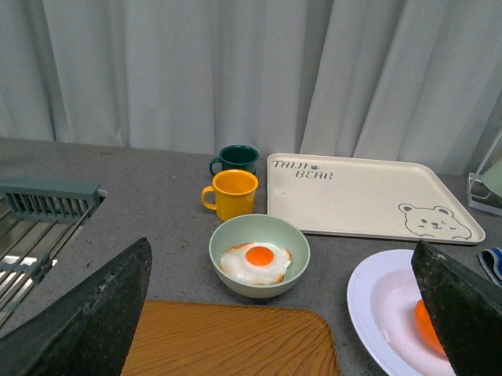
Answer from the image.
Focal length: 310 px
the plate at (369, 298) less than 44 centimetres from the end effector fingertips
Reply YES or NO.
YES
